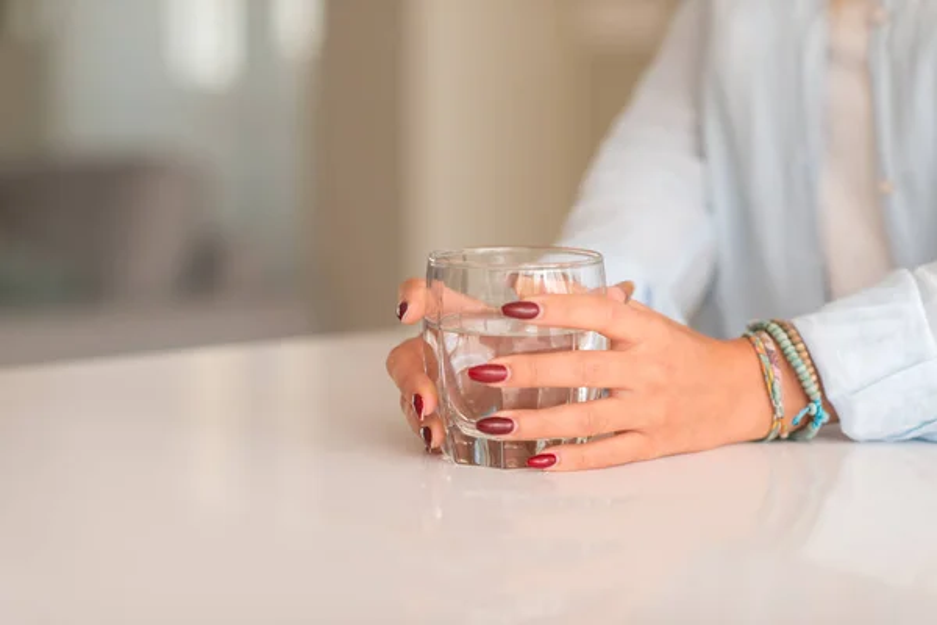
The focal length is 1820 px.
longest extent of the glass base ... 65 mm.
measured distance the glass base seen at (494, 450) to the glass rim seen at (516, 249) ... 109 mm.
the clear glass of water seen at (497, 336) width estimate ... 85 mm.
